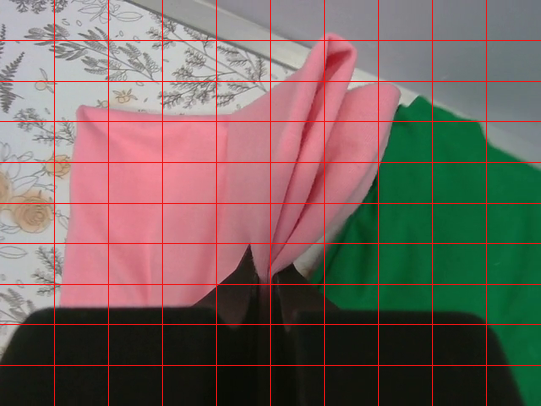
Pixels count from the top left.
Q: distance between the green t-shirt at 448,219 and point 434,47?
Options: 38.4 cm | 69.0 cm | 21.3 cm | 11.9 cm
11.9 cm
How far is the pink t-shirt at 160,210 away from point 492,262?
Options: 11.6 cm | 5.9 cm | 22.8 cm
22.8 cm
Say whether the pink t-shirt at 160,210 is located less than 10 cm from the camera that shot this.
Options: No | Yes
No
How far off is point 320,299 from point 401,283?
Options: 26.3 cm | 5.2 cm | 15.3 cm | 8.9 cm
15.3 cm
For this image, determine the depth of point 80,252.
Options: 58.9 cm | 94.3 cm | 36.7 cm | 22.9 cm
22.9 cm
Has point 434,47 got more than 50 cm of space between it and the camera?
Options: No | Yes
No
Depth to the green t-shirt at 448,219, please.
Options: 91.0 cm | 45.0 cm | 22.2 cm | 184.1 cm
22.2 cm
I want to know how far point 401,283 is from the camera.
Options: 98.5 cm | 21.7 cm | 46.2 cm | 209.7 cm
21.7 cm
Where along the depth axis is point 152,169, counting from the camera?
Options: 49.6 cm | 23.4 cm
23.4 cm
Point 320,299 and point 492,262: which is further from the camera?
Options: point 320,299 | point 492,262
point 492,262
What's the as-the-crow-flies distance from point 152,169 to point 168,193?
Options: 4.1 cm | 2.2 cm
2.2 cm
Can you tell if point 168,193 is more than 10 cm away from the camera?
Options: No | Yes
Yes
